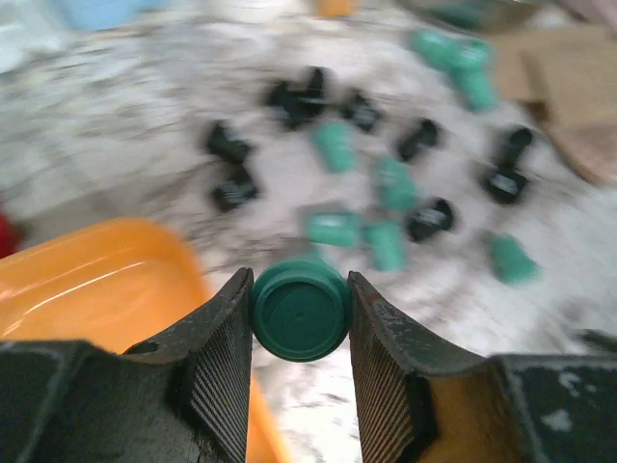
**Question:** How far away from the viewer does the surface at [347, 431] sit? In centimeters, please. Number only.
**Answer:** 30.1

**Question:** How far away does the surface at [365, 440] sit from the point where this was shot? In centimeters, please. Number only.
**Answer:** 9.6

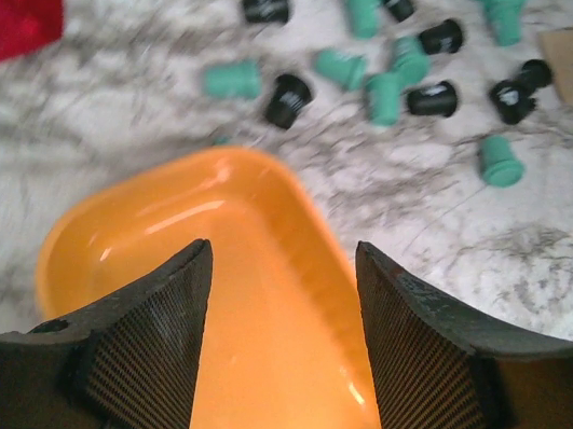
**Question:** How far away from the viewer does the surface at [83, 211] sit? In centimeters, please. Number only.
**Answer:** 23.3

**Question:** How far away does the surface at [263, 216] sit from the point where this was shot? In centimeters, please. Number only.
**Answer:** 32.1

